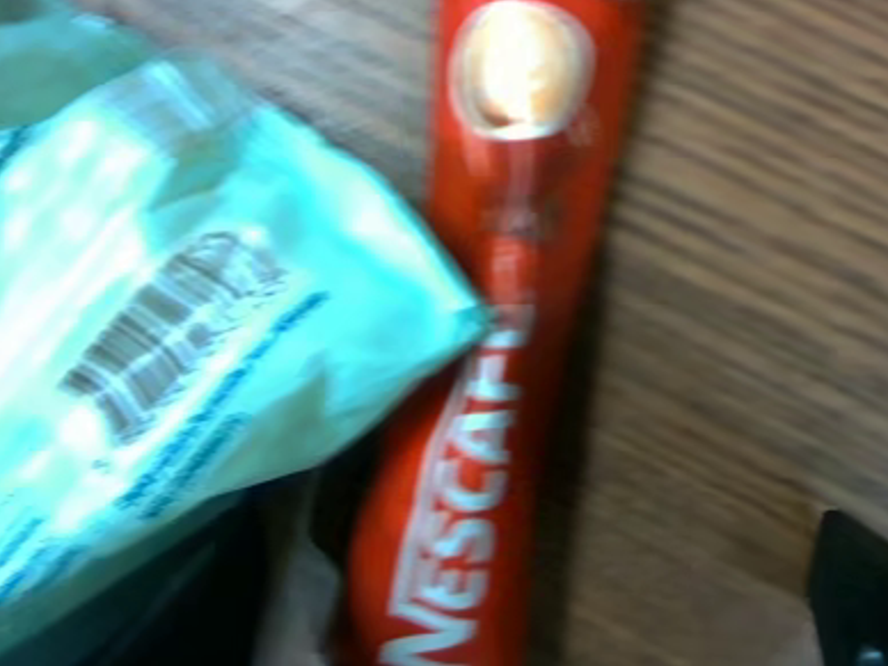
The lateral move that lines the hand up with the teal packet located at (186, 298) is 36 millimetres to the left.
